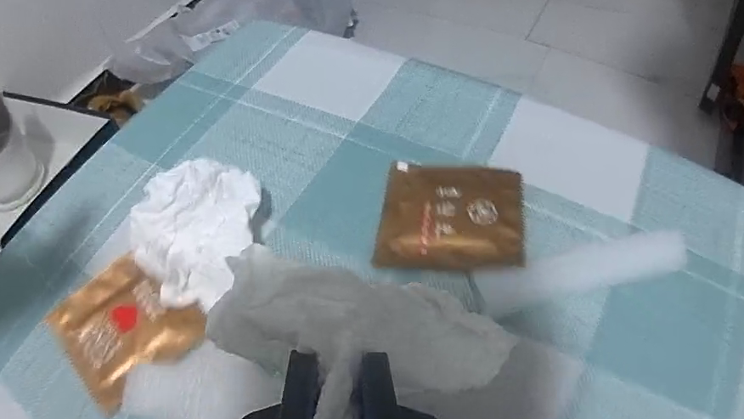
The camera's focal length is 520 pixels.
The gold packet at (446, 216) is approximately 2 inches in width.
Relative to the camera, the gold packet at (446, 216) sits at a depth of 8 inches.
